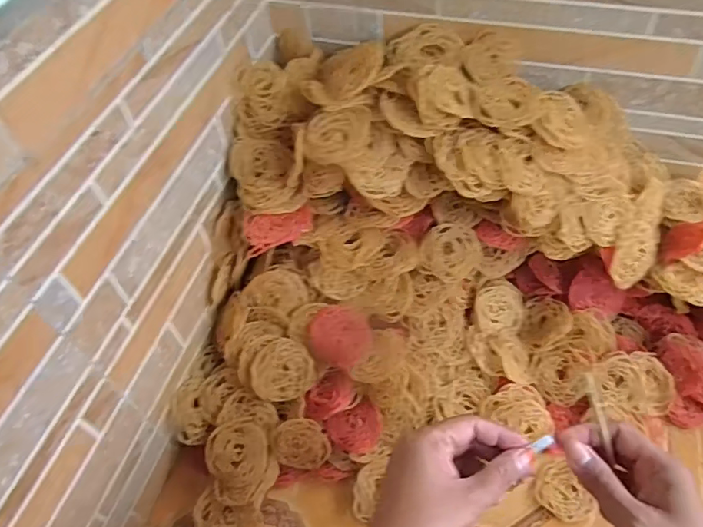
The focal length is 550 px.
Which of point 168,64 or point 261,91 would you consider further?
point 261,91

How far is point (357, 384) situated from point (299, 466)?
10.3 cm

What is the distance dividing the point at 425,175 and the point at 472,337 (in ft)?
0.600

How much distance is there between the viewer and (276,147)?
1.879ft

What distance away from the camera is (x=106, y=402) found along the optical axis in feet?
1.526

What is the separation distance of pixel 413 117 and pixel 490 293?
0.214 m

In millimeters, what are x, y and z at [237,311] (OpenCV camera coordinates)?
(-117, 50, 590)

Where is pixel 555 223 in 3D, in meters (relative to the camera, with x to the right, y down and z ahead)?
(0.204, -0.040, 0.537)

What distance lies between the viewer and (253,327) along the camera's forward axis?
58.6 cm

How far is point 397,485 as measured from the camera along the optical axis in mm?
336

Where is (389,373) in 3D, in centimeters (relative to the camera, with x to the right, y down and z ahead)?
(3.8, 11.0, 55.3)

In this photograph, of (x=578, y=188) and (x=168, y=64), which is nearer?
(x=168, y=64)

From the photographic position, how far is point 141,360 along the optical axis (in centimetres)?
50.2

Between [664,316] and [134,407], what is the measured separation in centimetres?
56.3

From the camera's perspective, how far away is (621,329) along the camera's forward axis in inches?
24.77

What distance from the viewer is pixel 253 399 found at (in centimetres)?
57.5

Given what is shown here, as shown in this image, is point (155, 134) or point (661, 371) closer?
point (155, 134)

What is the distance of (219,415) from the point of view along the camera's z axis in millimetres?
573

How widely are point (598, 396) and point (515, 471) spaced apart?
26.4cm

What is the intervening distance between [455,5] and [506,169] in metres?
0.177

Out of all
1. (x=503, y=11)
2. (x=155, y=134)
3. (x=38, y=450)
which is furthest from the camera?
(x=503, y=11)

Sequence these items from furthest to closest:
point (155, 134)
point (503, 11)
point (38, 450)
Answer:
point (503, 11) → point (155, 134) → point (38, 450)

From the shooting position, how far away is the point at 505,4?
52.9 cm
